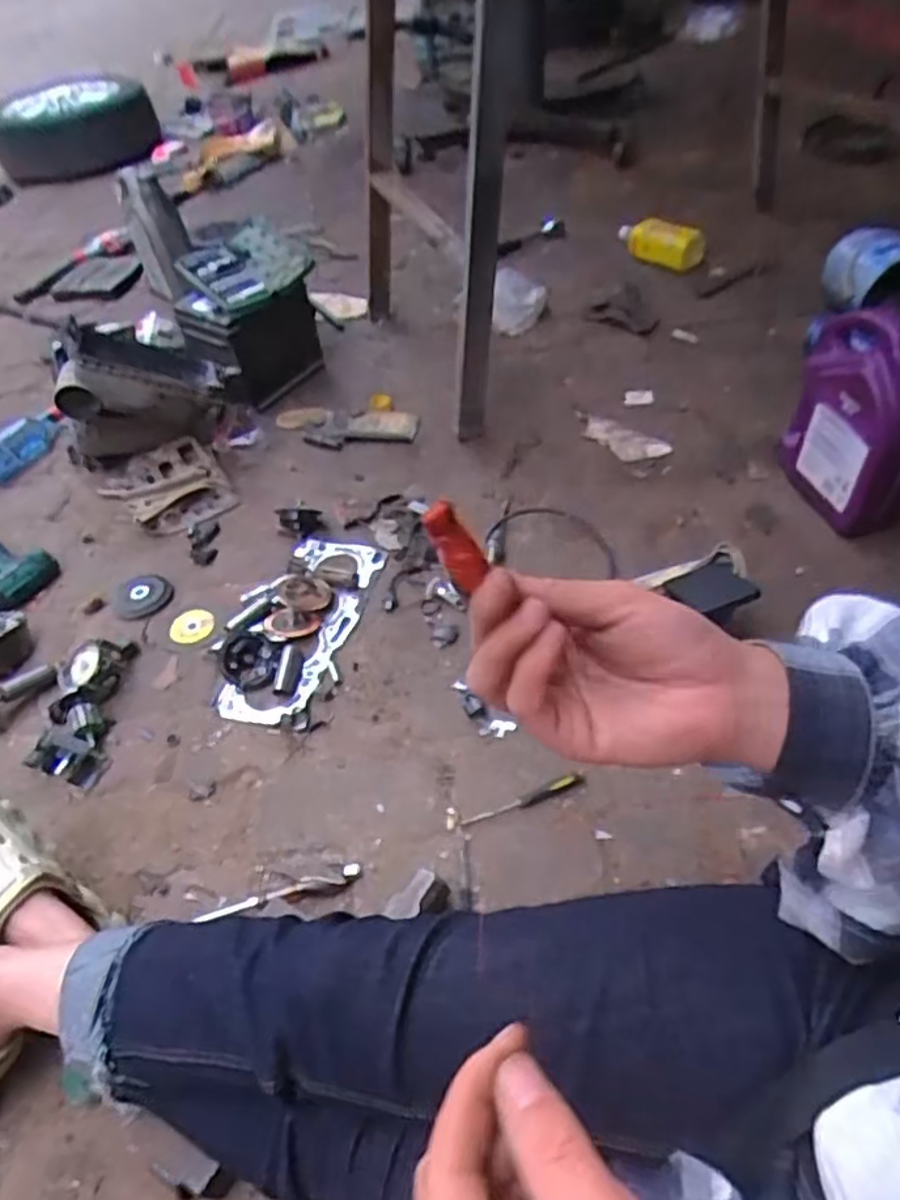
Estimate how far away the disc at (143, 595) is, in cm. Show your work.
Opposite edges: (113, 597), (173, 597)
Physical span ≈ 8.8 cm
Span in the image = 173 - 113 = 60 px
Focal length ≈ 750 px
Depth = focal length · physical span / span in the image = 750 · 8.8 / 60 = 110.0 cm
